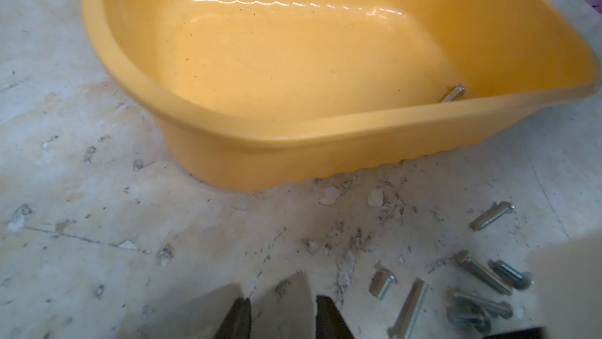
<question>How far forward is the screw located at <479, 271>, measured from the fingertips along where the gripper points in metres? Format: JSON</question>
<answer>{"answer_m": 0.03}</answer>
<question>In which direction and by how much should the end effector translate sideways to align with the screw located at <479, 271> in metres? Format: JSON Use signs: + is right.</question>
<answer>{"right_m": 0.11}</answer>
